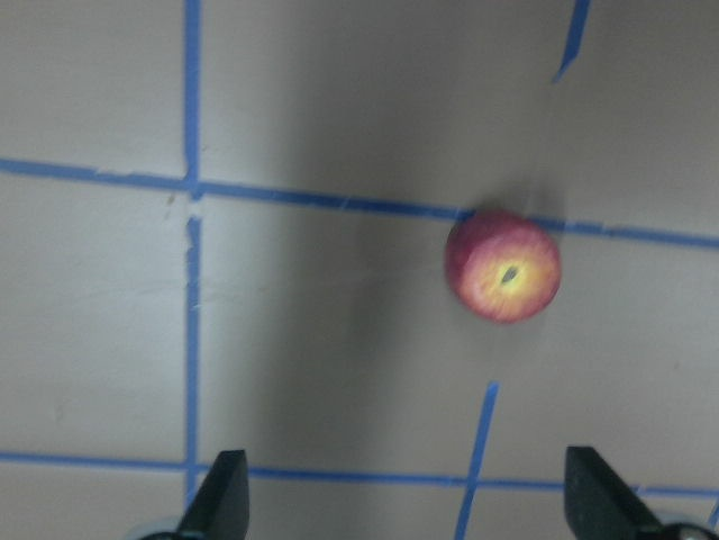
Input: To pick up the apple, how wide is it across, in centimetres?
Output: About 9.3 cm.
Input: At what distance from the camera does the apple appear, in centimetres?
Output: Around 37.8 cm.
